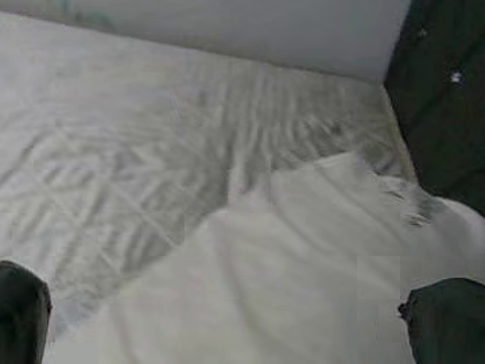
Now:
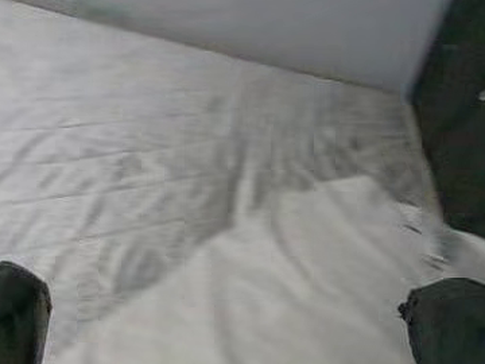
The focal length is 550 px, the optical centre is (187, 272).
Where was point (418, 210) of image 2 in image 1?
[399, 181]
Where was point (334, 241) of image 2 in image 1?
[325, 208]
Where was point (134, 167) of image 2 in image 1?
[131, 160]
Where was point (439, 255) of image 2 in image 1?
[421, 215]
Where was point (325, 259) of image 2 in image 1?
[318, 222]
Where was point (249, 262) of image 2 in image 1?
[251, 228]
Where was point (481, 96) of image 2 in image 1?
[452, 77]
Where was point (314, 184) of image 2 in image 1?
[301, 164]
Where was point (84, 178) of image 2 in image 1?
[86, 172]
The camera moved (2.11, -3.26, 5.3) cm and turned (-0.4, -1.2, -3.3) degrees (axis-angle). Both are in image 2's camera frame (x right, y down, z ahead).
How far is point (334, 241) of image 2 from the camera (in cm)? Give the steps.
In image 1: (325, 208)
Lens distortion: small
Without the rotation = (325, 208) rotated by (0.4, 1.2, 3.3) degrees = (341, 212)
Disparity in y = 212 - 241 = -29 px
Pixels from centre = 212 - 272 = -60 px
Depth = (focal length * move down - pixels from centre * move ahead) / disparity = (550 * (-3.26) - (-60) * 5.3) / (-29) = (-1793 - (-318)) / (-29) = -1475 / (-29) = 50.9 cm
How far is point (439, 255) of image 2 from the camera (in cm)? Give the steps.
In image 1: (421, 215)
Lens distortion: small
Without the rotation = (421, 215) rotated by (0.4, 1.2, 3.3) degrees = (438, 225)
Disparity in y = 225 - 255 = -30 px
Pixels from centre = 225 - 272 = -47 px
Depth = (focal length * move down - pixels from centre * move ahead) / disparity = (550 * (-3.26) - (-47) * 5.3) / (-30) = (-1793 - (-249.1)) / (-30) = -1543.9 / (-30) = 51.5 cm
